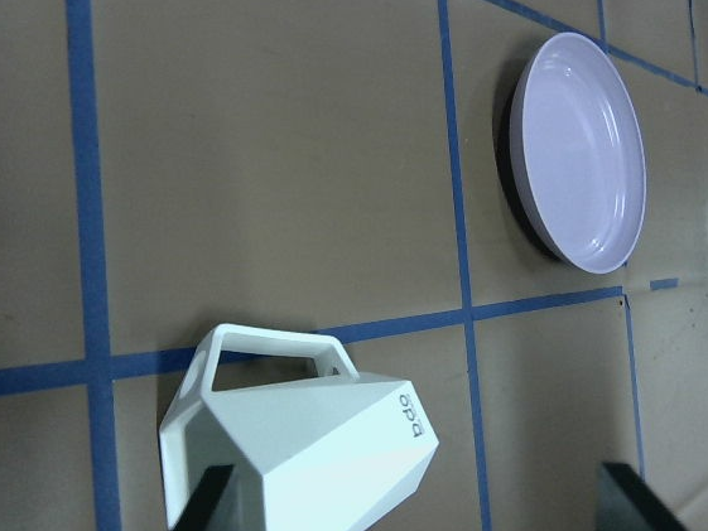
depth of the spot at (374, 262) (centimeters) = 34.5
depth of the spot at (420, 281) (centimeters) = 37.0
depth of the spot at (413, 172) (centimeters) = 37.2
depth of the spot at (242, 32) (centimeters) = 29.7
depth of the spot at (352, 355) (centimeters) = 33.0
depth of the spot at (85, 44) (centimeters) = 24.7
